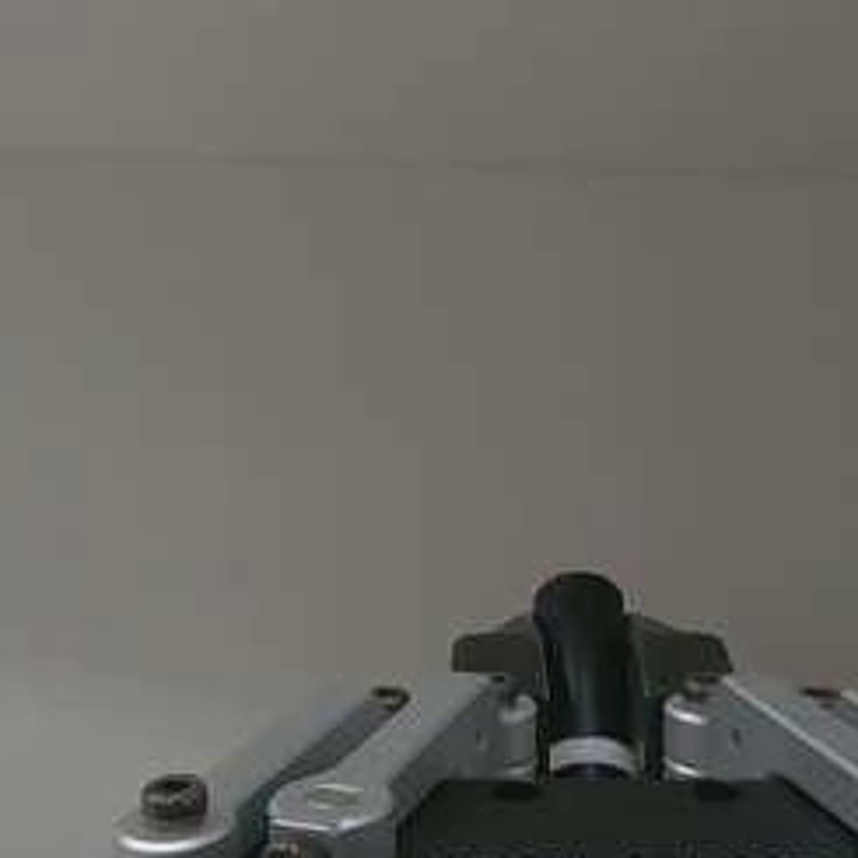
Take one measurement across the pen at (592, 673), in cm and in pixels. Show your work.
Real span ≈ 1.4 cm
Edge pixels: (544, 680), (638, 668)
Span in the image = √((638 − 544)² + (680 − 668)²) = 95 px
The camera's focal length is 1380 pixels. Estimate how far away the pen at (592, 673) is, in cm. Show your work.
Distance from the camera = focal length × real span / span in the image = 1380 × 1.4 / 95 = 20.3 cm
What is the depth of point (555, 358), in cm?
41.8
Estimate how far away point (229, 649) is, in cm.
45.0
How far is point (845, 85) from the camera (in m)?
0.280
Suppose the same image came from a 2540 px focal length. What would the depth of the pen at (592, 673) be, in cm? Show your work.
Distance from the camera = focal length × real span / span in the image = 2540 × 1.4 / 95 = 37.4 cm
